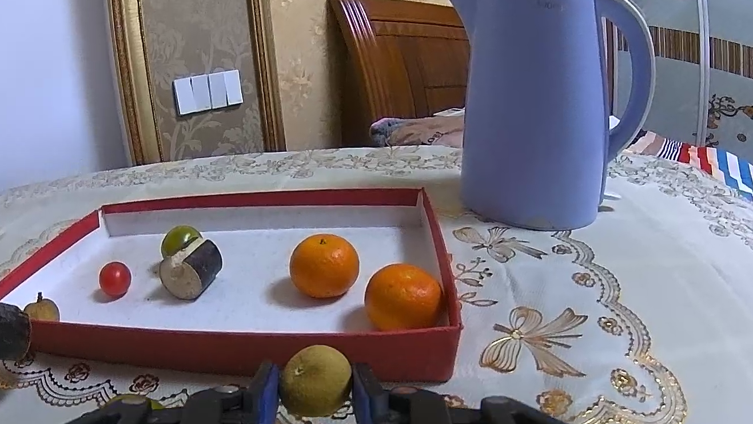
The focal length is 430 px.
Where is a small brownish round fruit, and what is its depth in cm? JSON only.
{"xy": [316, 381], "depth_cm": 12.9}
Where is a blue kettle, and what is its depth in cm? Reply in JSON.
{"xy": [533, 105], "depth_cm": 31.3}
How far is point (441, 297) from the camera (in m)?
0.23
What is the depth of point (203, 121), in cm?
101.0
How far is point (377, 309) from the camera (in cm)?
23.0
